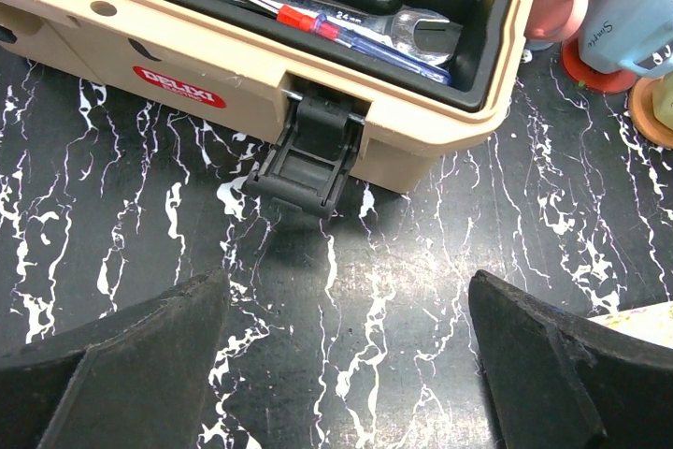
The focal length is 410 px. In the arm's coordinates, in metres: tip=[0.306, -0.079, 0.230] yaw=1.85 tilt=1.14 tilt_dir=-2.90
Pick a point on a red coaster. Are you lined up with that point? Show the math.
Red coaster: pixel (605, 83)
Spot straight below the gripper: (328, 310)
Error right in the picture ≈ 0.292 m
Error up in the picture ≈ 0.242 m
Picture right, in the arm's axes = (cos(yaw), sin(yaw)) = (cos(1.85), sin(1.85)) = (-0.276, 0.961)
Picture up, in the arm's axes = (-sin(yaw), cos(yaw)) = (-0.961, -0.276)
Move = error right × picture right + error up × picture up = 0.292 × (-0.276, 0.961) + 0.242 × (-0.961, -0.276) = (-0.313, 0.214) m
Target = tip + move = (0.306, -0.079) + (-0.313, 0.214) = (-0.007, 0.135) m
Distance to move = √((-0.313)² + 0.214²) = 0.379 m
Lined up (within 0.02 m)? 0.379 ≥ 0.02, so no
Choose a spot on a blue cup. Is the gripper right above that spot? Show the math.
Blue cup: pixel (630, 27)
Spot straight below the gripper: (328, 310)
Error right in the picture ≈ 0.265 m
Error up in the picture ≈ 0.249 m
Picture right, in the arm's axes = (cos(yaw), sin(yaw)) = (cos(1.85), sin(1.85)) = (-0.276, 0.961)
Picture up, in the arm's axes = (-sin(yaw), cos(yaw)) = (-0.961, -0.276)
Move = error right × picture right + error up × picture up = 0.265 × (-0.276, 0.961) + 0.249 × (-0.961, -0.276) = (-0.312, 0.186) m
Target = tip + move = (0.306, -0.079) + (-0.312, 0.186) = (-0.006, 0.107) m
Distance to move = √((-0.312)² + 0.186²) = 0.363 m
Lined up (within 0.02 m)? 0.363 ≥ 0.02, so no
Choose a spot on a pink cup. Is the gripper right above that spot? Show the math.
Pink cup: pixel (555, 19)
Spot straight below the gripper: (328, 310)
Error right in the picture ≈ 0.203 m
Error up in the picture ≈ 0.264 m
Picture right, in the arm's axes = (cos(yaw), sin(yaw)) = (cos(1.85), sin(1.85)) = (-0.276, 0.961)
Picture up, in the arm's axes = (-sin(yaw), cos(yaw)) = (-0.961, -0.276)
Move = error right × picture right + error up × picture up = 0.203 × (-0.276, 0.961) + 0.264 × (-0.961, -0.276) = (-0.310, 0.122) m
Target = tip + move = (0.306, -0.079) + (-0.310, 0.122) = (-0.004, 0.043) m
Distance to move = √((-0.310)² + 0.122²) = 0.333 m
Lined up (within 0.02 m)? 0.333 ≥ 0.02, so no
